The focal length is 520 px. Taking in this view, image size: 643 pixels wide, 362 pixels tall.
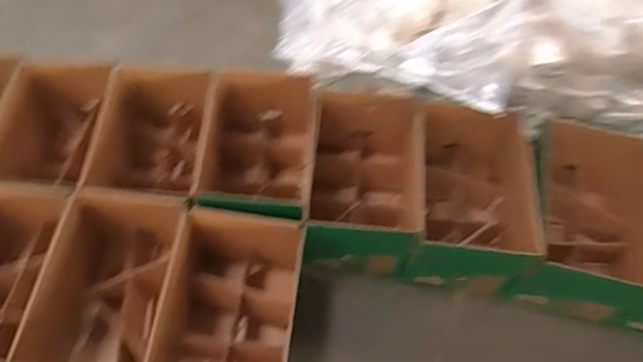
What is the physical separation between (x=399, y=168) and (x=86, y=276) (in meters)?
0.899

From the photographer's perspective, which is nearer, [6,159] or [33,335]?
[33,335]

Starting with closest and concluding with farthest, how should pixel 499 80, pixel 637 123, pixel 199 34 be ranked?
1. pixel 499 80
2. pixel 637 123
3. pixel 199 34

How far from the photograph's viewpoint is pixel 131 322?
4.226 ft

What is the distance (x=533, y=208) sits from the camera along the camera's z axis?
54.65 inches

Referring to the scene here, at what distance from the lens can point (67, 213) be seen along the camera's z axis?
1.256 metres

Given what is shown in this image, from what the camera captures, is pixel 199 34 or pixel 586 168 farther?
pixel 199 34

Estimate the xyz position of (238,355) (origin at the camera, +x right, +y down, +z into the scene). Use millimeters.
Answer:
(-197, 415, 1235)

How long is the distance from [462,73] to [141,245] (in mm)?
961

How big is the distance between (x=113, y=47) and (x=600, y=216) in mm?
1664

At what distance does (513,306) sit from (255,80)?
94.8 cm

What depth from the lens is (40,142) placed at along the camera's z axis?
4.937 feet

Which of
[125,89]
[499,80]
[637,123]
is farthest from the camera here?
[125,89]

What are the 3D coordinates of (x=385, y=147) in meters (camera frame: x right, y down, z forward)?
(0.189, -0.098, 1.530)

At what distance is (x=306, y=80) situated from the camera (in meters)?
1.490

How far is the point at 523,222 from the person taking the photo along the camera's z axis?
4.586 feet

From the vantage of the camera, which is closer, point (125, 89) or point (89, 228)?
point (89, 228)

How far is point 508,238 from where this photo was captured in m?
1.423

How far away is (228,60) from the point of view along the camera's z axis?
1.804m

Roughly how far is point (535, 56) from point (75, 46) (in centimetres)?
152.8

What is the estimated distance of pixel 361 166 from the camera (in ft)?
5.041

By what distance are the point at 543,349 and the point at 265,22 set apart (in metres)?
1.355

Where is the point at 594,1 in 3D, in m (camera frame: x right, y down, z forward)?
(0.623, -0.410, 1.196)
